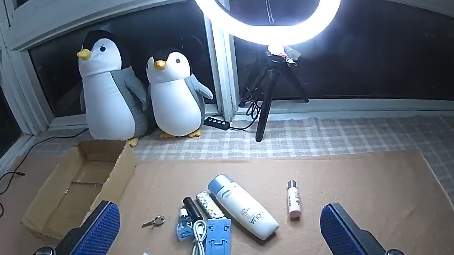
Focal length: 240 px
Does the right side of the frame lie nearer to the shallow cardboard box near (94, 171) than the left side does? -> no
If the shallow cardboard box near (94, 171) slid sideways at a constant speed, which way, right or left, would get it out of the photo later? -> right
